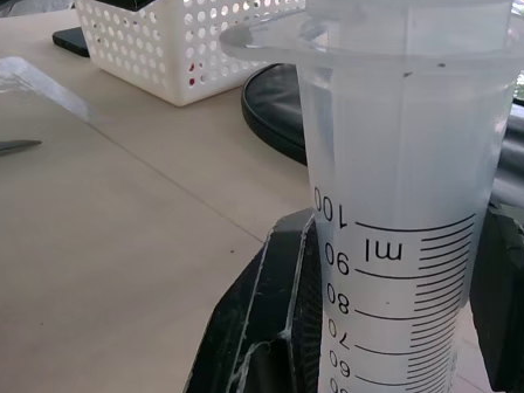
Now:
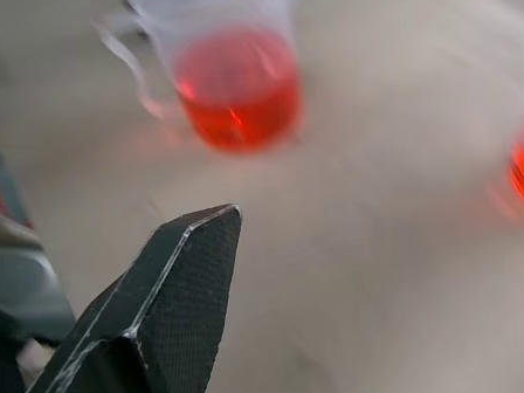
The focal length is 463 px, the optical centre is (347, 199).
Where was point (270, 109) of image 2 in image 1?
out of view
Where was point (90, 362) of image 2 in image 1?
on the gripper
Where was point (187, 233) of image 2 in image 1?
on the gripper
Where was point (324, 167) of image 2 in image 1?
out of view
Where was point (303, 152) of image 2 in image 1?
out of view
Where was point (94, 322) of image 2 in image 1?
on the gripper
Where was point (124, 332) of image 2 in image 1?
on the gripper
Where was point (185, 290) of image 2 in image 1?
on the gripper
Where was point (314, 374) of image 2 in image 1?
out of view
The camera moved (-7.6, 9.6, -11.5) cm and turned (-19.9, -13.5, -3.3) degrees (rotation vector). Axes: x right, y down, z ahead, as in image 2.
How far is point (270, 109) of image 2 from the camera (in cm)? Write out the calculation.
Same point in image 1: out of view, so can't triangulate
Depth ~ 30.1 cm
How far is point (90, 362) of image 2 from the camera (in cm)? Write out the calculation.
Same point in image 1: it moves with the camera, so can't triangulate
Depth ~ 5.6 cm
